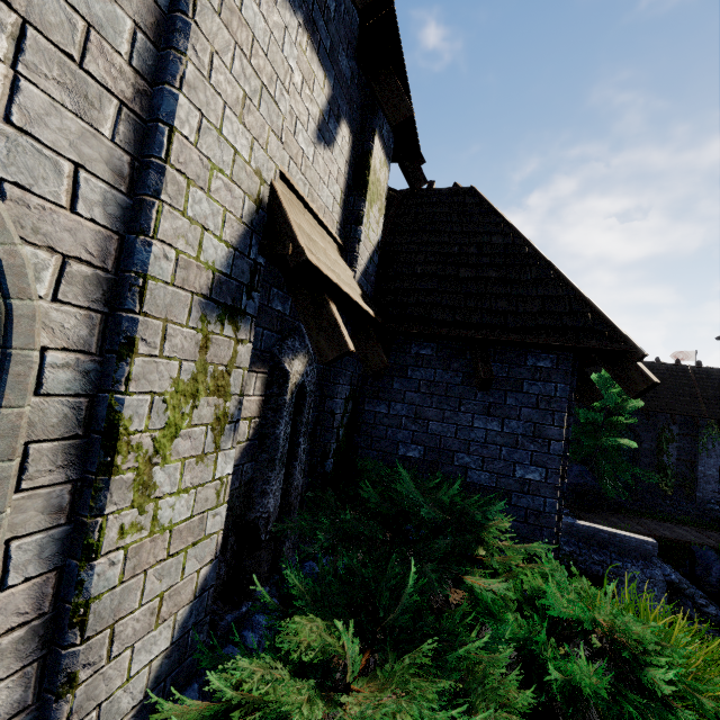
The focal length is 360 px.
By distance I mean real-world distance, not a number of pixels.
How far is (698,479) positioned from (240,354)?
28.4 m

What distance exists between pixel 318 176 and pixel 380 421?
11.0ft

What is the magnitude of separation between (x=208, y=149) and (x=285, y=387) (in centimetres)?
194

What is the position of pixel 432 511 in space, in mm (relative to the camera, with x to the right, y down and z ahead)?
(685, 1428, 3398)

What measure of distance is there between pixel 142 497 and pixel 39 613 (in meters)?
0.54

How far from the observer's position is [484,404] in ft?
16.4

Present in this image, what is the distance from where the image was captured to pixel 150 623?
1.96m

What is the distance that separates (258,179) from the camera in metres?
2.43

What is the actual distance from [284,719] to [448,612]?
1419mm

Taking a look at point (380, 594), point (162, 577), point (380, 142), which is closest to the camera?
point (162, 577)

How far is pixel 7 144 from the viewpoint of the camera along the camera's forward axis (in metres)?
1.25

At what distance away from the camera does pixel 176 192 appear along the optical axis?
5.93 ft

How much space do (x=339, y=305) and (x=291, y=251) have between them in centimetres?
143

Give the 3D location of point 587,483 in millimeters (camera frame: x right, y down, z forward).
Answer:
(12211, 6603, 19297)

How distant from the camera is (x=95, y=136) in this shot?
152 centimetres

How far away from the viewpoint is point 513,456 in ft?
15.8

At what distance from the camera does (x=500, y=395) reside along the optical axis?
4949mm

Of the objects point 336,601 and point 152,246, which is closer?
point 152,246

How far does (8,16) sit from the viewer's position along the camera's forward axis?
3.98 ft

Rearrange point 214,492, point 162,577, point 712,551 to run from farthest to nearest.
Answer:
1. point 712,551
2. point 214,492
3. point 162,577

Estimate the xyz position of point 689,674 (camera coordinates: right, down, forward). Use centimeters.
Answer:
(275, 263, 301)

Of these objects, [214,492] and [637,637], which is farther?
[637,637]

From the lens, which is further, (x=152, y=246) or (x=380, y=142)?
(x=380, y=142)
